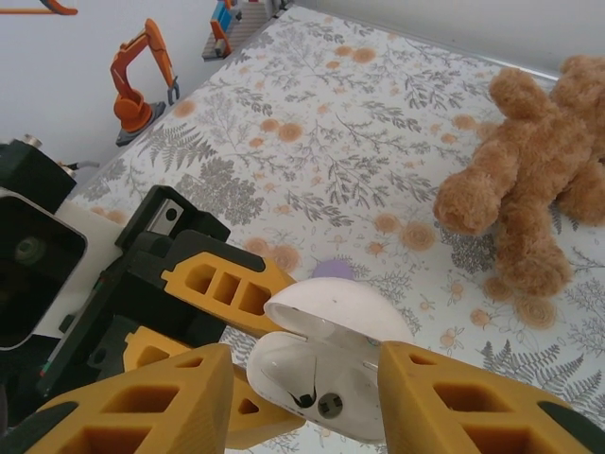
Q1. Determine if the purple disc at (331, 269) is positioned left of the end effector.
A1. No

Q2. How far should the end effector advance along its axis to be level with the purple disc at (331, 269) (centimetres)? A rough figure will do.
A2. Approx. 30 centimetres

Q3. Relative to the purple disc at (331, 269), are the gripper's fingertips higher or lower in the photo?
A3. Lower

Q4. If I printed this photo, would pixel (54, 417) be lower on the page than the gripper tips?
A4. Yes

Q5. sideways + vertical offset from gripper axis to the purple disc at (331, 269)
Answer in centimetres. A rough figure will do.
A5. 3 centimetres right; 16 centimetres down

